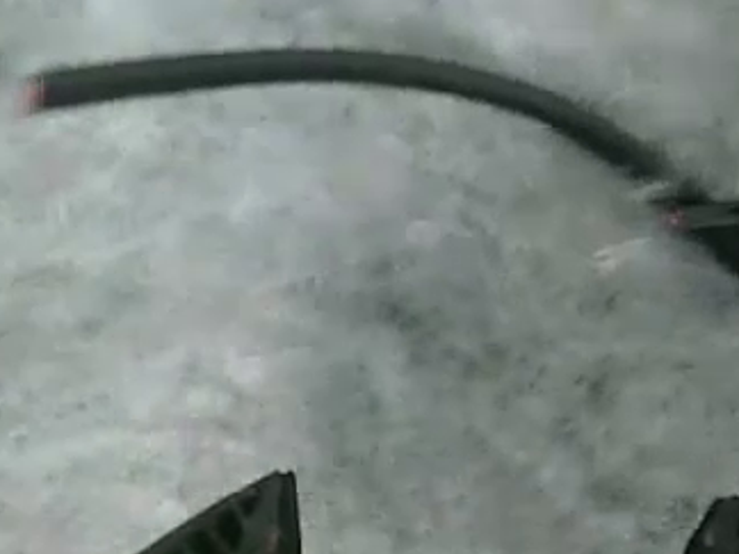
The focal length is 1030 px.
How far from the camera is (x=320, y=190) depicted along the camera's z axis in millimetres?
140

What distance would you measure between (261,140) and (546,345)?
0.05 metres

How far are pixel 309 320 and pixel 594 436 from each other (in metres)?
0.04

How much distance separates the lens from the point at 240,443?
14.2 centimetres

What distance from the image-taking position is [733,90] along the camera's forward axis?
0.14 m

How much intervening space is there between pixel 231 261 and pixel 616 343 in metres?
0.06

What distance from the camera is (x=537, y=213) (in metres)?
0.14

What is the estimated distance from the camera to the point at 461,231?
0.463 feet

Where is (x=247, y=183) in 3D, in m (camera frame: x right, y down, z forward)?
(-0.016, -0.013, 0.140)

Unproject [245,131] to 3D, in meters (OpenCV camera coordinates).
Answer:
(-0.017, -0.019, 0.140)

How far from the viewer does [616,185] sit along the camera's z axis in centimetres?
14.1

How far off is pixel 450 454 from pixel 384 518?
0.01 m

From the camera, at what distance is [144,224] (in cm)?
14.0

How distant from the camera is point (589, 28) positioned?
0.14 metres

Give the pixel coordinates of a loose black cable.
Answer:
[327,80]
